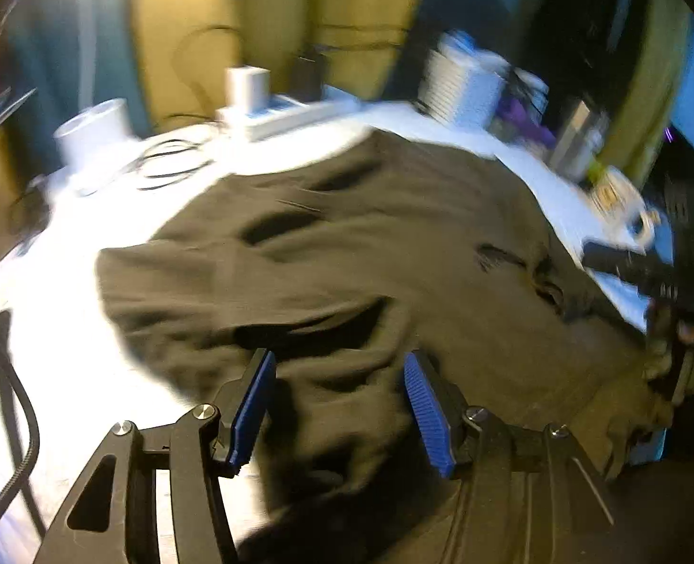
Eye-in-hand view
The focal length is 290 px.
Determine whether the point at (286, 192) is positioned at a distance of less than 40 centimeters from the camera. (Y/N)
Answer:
Y
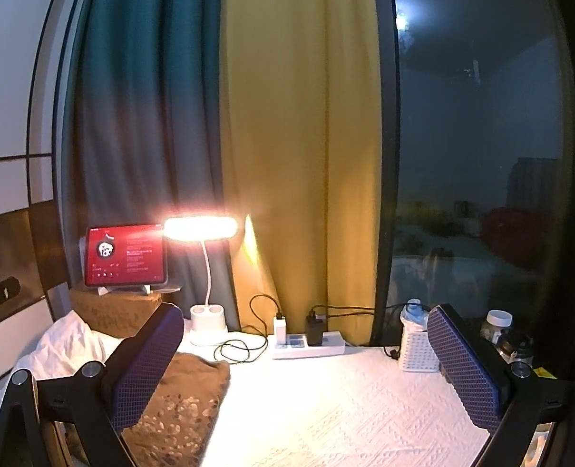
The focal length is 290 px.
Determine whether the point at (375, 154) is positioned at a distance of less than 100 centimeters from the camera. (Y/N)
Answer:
Y
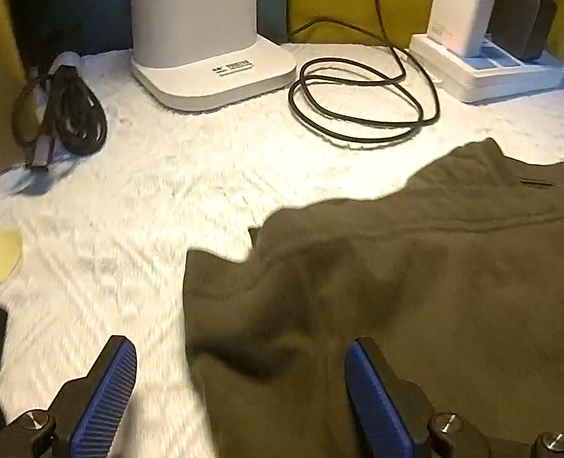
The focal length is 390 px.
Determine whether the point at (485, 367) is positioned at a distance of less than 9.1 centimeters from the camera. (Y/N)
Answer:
N
